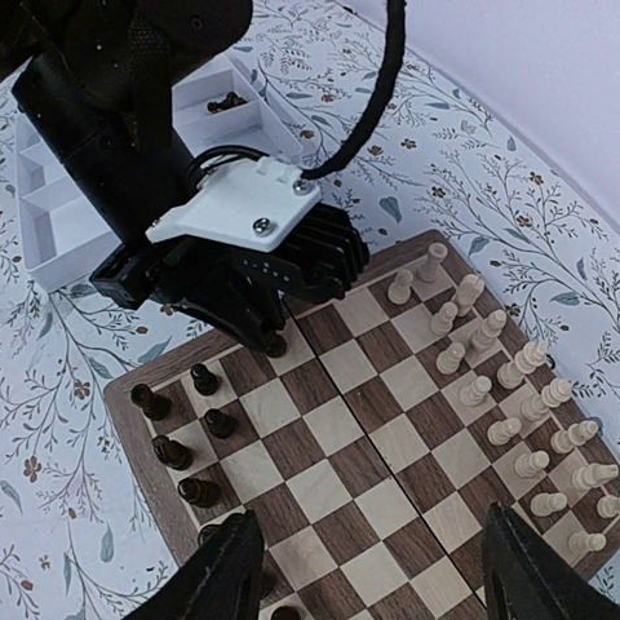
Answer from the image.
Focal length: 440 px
1. The white tray at column 69, row 218: nearer than 80 cm to the end effector's fingertips?
yes
2. Give me the side offset to the dark pawn at column 169, row 451, measured from the fingertips. Reply in plain English.
Maybe 10.8 cm left.
3. What is the distance that the fingertips are from the board at column 370, row 477? Reply in plain English.
It measures 16.9 cm.
4. Along the line the hand is pointing, how far ahead of the fingertips does the dark pawn at column 169, row 451 lie? Reply in plain English.
The dark pawn at column 169, row 451 is 10.1 cm ahead.
